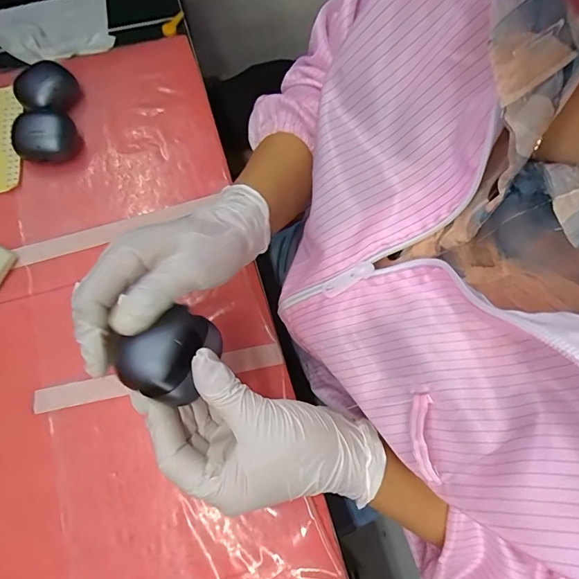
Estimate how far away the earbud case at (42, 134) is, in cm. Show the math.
Endpoints: (11, 139), (82, 139)
Actual span ≈ 6.8 cm
Span in pixels = 82 - 11 = 71 px
Focal length ≈ 390 px
Depth = focal length * actual span / span in pixels = 390 * 6.8 / 71 = 37.4 cm
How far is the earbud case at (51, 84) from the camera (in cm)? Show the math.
Endpoints: (12, 89), (81, 89)
Actual span ≈ 6.9 cm
Span in pixels = 81 - 12 = 69 px
Depth = focal length * actual span / span in pixels = 390 * 6.9 / 69 = 39.0 cm
